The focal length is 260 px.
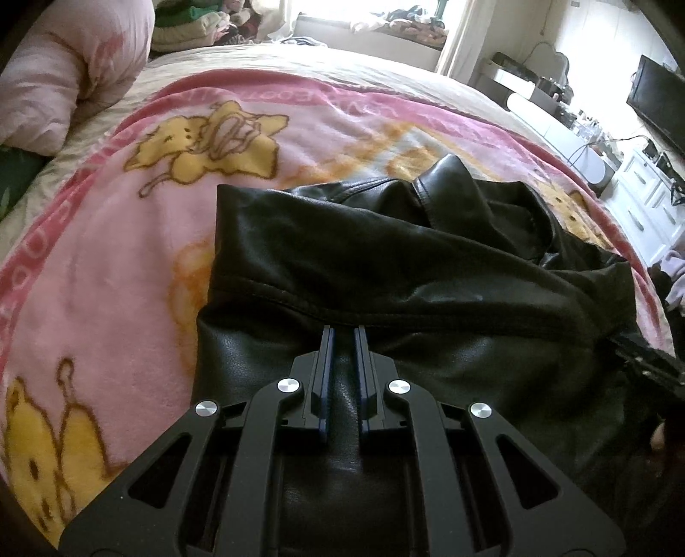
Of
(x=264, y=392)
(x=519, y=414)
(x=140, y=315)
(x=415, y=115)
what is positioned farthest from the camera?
(x=415, y=115)

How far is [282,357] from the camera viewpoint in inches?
4.12

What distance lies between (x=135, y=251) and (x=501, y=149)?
55.3cm

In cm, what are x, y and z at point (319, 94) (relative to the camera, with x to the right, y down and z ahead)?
(-4.0, -30.6, 37.3)

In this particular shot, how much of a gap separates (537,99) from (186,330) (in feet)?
7.631

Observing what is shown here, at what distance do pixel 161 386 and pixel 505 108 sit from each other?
2.682m

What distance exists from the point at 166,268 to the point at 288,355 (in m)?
0.100

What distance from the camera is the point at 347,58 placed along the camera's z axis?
2.681 feet

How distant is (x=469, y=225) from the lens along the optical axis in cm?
18.0

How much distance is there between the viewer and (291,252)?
12.6cm

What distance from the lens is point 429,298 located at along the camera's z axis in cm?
12.1

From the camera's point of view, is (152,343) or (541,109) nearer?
(152,343)

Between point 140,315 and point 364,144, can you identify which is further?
point 364,144

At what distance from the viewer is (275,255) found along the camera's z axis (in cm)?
12.3

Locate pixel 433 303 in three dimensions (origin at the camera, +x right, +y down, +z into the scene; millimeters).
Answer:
(43, 14, 119)

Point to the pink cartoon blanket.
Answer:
(107, 257)

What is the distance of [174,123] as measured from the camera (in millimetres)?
258

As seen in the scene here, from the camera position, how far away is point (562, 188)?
37.4cm
